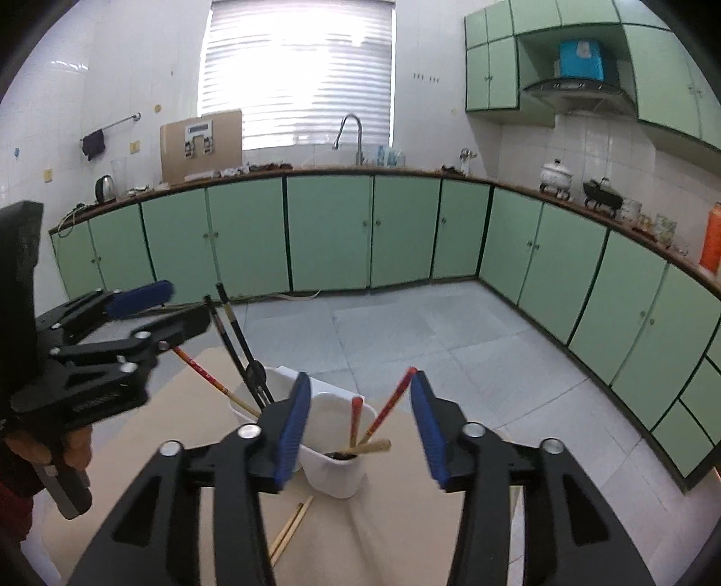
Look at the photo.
- At what distance from the camera does the white two-compartment holder seen at (334,478) appear?
- Roughly 0.24 meters from the viewpoint.
- Measure how far the white two-compartment holder seen at (334,478) and the point at (501,423) are from each other.
- approx 0.93 meters
- The point at (367,80) to the point at (256,291), how far?
- Around 1.72 meters.
